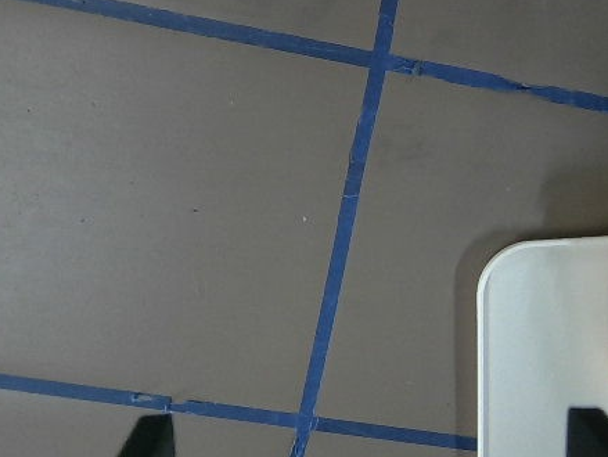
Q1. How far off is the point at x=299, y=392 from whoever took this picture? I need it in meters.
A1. Its depth is about 0.425 m.

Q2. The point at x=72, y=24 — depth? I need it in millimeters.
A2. Around 365 mm.

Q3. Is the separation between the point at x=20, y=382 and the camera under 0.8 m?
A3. yes

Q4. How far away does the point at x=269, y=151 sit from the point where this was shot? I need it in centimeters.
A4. Roughly 38.8 cm.

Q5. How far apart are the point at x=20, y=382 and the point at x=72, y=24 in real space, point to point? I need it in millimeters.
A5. Close to 223 mm.

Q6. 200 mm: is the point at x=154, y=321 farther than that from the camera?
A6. yes

